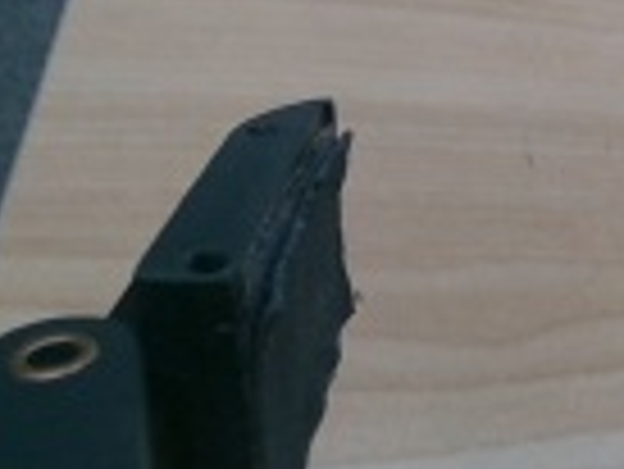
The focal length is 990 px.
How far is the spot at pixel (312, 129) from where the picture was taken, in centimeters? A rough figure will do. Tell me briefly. 9 cm.
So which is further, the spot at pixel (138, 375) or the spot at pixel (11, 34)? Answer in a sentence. The spot at pixel (11, 34) lies farther out.
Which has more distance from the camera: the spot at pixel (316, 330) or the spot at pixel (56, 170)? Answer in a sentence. The spot at pixel (56, 170) is the farther one.
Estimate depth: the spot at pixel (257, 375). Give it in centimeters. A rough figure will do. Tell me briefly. 7 cm, roughly.
